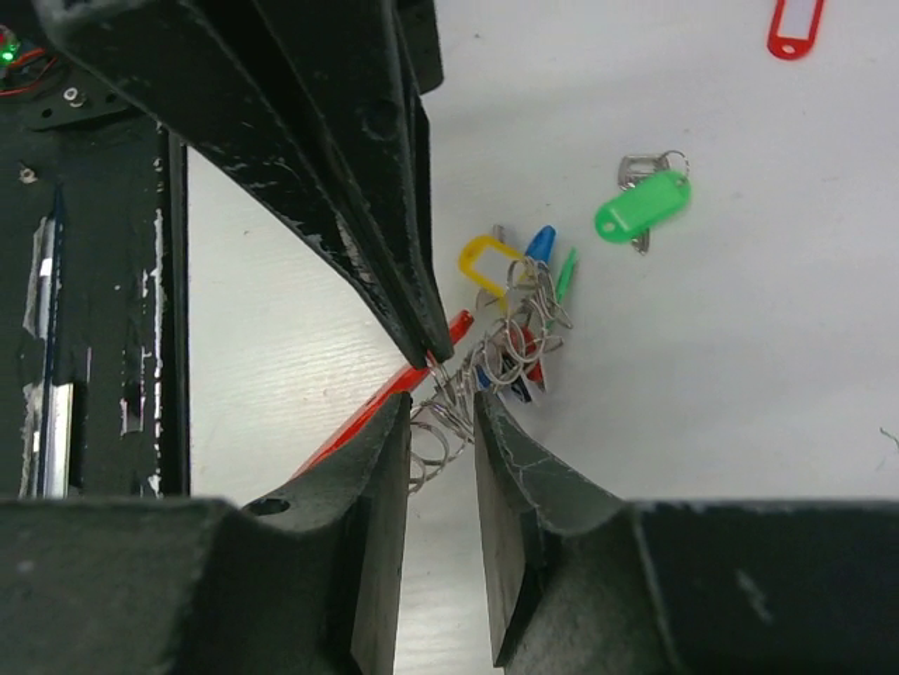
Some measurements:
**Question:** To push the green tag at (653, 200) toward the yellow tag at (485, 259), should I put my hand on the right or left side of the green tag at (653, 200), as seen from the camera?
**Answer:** right

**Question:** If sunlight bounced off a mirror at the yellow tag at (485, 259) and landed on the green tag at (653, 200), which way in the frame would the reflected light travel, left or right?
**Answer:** right

